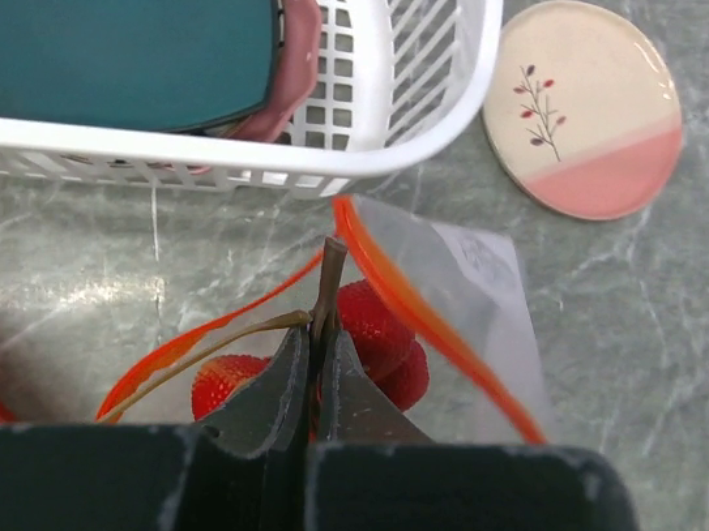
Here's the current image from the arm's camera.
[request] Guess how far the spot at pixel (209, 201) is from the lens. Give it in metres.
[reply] 0.391 m
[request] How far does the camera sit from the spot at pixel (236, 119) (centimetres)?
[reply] 31.5 cm
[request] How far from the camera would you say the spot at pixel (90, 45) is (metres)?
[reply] 0.300 m
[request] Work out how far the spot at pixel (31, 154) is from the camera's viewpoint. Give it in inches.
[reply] 11.1 in
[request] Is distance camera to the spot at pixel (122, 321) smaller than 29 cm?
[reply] no
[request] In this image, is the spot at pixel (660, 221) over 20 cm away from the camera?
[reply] yes
